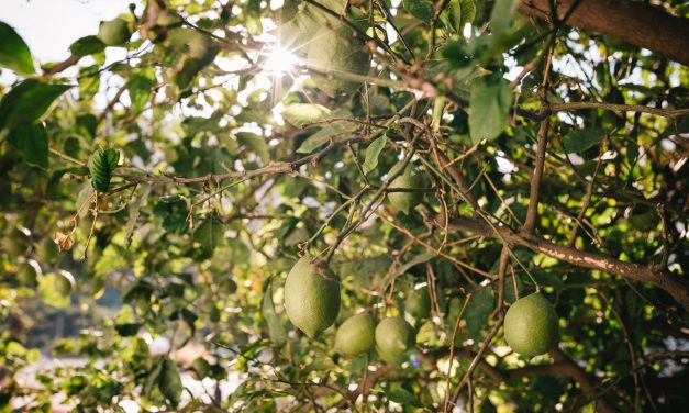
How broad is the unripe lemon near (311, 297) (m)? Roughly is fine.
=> 0.05 metres wide.
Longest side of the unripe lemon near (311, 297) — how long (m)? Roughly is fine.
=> It measures roughly 0.08 metres.
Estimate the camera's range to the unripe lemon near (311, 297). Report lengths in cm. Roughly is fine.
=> About 58 centimetres from the camera.
